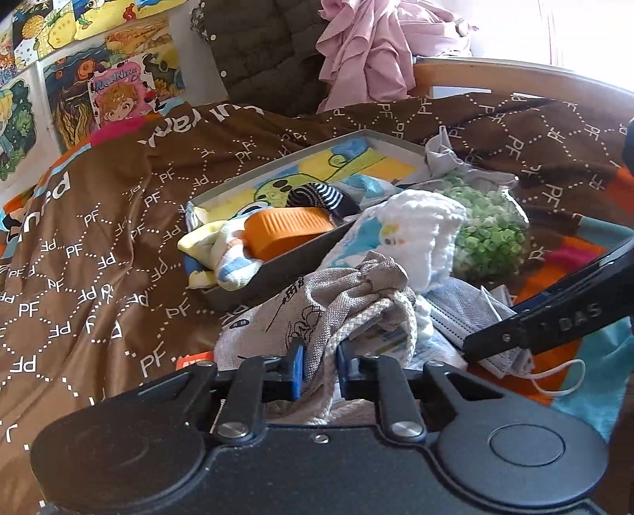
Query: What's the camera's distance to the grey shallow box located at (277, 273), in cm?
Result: 29.2
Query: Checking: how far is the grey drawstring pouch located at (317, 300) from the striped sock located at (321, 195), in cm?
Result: 19.0
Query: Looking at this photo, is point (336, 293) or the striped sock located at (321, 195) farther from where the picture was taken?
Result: striped sock located at (321, 195)
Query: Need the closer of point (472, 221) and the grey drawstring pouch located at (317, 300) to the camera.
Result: grey drawstring pouch located at (317, 300)
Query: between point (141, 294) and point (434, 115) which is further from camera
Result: point (434, 115)
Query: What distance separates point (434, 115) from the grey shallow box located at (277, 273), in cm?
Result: 36.7
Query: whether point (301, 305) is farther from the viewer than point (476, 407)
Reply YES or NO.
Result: YES
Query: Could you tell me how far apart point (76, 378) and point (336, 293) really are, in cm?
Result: 25.1
